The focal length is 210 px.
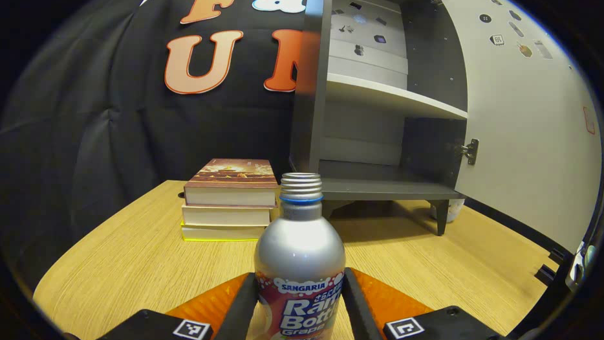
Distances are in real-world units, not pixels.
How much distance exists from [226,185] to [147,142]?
0.15 m

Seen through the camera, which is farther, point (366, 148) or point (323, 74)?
point (366, 148)

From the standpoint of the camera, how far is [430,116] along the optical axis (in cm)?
12.2

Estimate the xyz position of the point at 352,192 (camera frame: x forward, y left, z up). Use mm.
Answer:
(85, -21, -10)

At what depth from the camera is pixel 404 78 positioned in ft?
0.49

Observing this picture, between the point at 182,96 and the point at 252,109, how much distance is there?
7.4cm

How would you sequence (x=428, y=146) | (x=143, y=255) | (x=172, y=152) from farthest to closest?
(x=172, y=152), (x=428, y=146), (x=143, y=255)

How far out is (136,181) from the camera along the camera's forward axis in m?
0.18

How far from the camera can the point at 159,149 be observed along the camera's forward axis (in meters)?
0.18

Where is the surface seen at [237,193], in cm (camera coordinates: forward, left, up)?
(9.8, 3.2, -1.3)

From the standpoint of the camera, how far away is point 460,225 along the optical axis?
0.420ft

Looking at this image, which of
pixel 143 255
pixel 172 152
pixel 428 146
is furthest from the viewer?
pixel 172 152

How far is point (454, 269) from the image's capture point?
2.93 inches

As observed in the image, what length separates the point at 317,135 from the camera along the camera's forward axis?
0.262 ft

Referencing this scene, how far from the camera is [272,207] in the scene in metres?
0.10

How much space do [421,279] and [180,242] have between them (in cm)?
12.0

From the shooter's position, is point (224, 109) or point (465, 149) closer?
point (465, 149)

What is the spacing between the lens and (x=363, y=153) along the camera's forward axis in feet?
0.52

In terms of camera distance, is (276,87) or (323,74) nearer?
(323,74)

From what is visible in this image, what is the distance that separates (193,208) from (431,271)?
0.13 meters

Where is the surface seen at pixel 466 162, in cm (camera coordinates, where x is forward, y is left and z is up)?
(9.3, -9.6, 0.7)

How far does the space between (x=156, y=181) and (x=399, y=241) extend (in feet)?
0.78

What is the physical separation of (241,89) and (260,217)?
136 mm
